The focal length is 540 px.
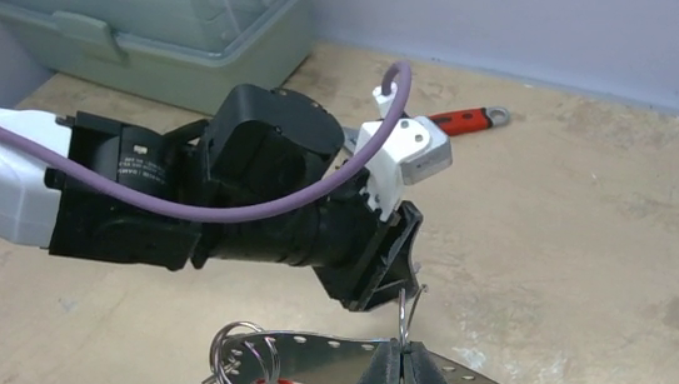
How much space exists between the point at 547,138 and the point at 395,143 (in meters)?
0.37

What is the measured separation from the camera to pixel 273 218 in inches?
13.73

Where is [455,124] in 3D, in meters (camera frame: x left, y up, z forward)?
(-0.150, 0.086, 0.693)

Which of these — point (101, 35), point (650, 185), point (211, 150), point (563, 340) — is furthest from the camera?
point (101, 35)

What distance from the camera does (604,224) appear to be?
0.57 meters

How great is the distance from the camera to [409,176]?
380 mm

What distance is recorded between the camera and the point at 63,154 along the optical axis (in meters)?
0.31

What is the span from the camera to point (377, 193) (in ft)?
1.27

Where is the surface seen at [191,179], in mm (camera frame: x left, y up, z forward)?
(85, 6, 333)

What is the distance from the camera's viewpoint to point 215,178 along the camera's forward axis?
12.73 inches

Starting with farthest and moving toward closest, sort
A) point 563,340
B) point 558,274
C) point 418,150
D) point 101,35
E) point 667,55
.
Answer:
point 101,35 > point 667,55 > point 558,274 > point 563,340 > point 418,150

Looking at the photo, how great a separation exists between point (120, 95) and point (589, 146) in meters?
0.67

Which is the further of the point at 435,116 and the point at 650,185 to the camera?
the point at 435,116

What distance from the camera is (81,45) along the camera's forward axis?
791 millimetres

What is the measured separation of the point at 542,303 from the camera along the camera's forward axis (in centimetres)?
51.9

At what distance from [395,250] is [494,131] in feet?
1.14

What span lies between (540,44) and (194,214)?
0.60m

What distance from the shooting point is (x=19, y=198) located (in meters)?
0.29

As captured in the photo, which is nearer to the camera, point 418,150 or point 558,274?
point 418,150

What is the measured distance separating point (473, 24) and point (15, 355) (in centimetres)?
68.1

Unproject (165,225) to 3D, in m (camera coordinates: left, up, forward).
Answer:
(0.098, -0.020, 0.325)

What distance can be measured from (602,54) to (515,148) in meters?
0.18

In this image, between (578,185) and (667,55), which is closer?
(578,185)
